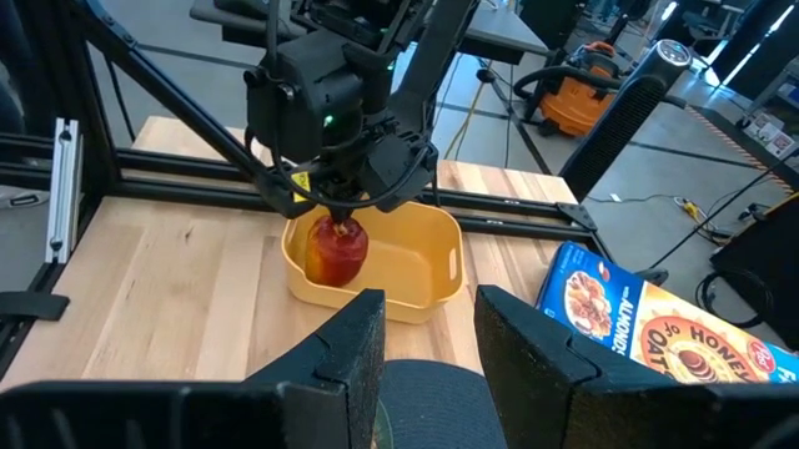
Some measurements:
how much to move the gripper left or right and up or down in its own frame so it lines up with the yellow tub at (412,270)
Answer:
Right by 1.0 cm, down by 18.8 cm.
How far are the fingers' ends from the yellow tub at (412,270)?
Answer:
About 43.5 cm.
